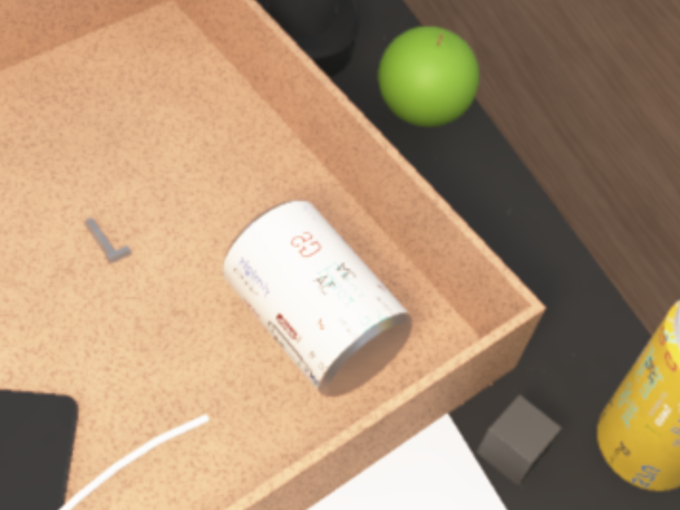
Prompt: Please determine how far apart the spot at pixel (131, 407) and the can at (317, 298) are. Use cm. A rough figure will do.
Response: 13 centimeters

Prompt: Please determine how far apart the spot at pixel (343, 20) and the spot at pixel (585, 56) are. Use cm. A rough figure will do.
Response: 113 centimeters

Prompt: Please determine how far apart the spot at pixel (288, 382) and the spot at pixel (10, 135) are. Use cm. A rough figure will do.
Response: 27 centimeters

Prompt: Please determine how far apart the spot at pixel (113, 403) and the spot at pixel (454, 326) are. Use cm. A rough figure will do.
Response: 23 centimeters

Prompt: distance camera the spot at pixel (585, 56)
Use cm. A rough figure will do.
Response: 203 centimeters

